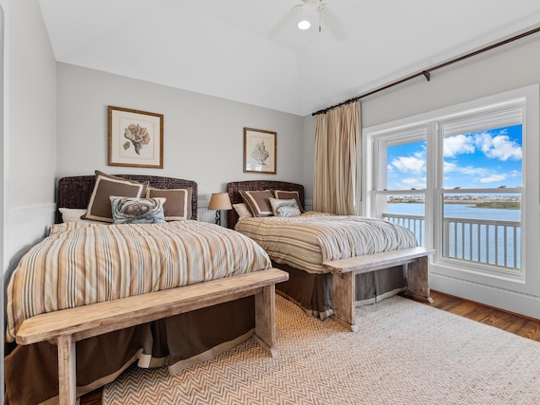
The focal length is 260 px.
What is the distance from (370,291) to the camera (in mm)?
2431

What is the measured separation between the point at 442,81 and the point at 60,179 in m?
4.17

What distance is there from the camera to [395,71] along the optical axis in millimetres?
3080

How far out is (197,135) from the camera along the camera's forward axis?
12.0ft

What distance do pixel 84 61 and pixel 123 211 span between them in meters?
1.80

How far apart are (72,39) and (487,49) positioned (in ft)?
13.1

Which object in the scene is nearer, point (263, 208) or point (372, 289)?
point (372, 289)

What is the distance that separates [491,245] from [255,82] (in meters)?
3.52

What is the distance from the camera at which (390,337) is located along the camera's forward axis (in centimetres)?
186

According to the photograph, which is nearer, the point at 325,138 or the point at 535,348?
the point at 535,348

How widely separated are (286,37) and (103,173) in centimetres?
273

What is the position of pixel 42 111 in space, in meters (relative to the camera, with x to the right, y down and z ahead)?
(-1.82, -0.73, 2.15)

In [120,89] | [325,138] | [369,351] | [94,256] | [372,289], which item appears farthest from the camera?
[325,138]

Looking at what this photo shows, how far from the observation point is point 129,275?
1.34 meters

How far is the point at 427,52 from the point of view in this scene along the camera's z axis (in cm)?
273

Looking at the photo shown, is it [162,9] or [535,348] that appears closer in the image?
[535,348]

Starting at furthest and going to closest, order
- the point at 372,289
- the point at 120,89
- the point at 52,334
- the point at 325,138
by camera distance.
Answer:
the point at 325,138 → the point at 120,89 → the point at 372,289 → the point at 52,334

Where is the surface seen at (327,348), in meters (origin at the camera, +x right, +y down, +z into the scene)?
(0.38, 0.96, 1.72)

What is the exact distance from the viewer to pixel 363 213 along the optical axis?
3.62 meters

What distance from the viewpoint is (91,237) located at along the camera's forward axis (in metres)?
1.64

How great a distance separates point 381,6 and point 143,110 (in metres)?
2.88

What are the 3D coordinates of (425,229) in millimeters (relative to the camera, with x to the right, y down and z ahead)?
(1803, 307, 3003)

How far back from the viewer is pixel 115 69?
3082 mm
